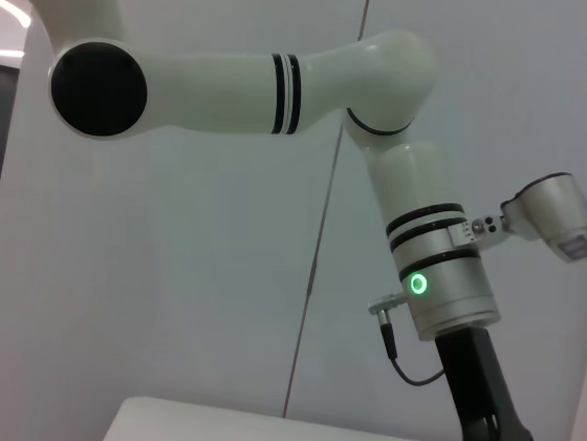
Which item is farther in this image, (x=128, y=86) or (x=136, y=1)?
(x=136, y=1)

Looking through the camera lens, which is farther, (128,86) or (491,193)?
(491,193)

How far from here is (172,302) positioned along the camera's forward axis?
74.7cm

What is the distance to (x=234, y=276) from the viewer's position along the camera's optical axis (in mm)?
752

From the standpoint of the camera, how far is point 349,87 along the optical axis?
0.470 metres

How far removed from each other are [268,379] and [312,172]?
0.831 feet

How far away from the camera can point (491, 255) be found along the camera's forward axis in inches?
30.84

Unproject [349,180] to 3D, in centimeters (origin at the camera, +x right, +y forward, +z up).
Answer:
(6.7, 75.8, 4.8)

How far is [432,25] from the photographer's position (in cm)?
75.6

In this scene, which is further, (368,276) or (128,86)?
(368,276)

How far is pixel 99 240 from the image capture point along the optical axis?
735 mm

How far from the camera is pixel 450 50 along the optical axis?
2.496 ft

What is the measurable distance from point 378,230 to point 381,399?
207 mm

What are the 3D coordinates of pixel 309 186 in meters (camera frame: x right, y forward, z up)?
(0.019, 0.754, 0.041)

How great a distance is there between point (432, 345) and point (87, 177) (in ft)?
1.499

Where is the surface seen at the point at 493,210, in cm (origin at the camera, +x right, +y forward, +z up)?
(24.3, 77.8, 1.2)

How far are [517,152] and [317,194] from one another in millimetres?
250

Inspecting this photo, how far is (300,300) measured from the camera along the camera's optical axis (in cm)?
76.1

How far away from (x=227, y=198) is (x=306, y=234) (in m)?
0.103

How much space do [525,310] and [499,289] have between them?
0.043 metres

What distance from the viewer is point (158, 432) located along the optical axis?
2.103 ft
